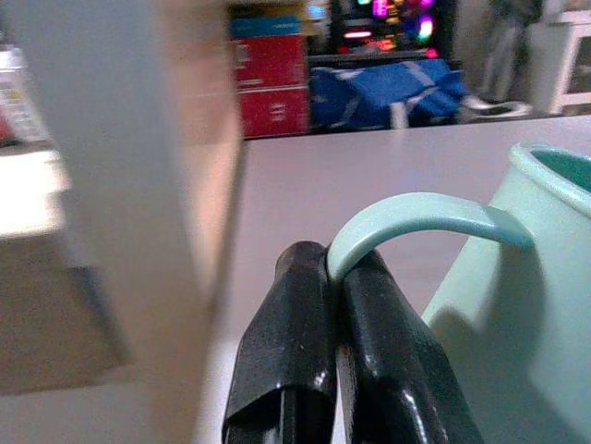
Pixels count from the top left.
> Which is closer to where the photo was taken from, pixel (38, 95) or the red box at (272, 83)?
Pixel (38, 95) sits closer.
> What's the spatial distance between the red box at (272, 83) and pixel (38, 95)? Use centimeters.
Just about 63.8 centimeters.
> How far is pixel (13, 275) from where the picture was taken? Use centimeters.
Roughly 30.7 centimeters from the viewpoint.
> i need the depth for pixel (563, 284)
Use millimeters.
Roughly 75 millimeters from the viewpoint.
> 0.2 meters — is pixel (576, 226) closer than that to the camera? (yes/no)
Yes.
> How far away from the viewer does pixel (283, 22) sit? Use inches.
33.3 inches.
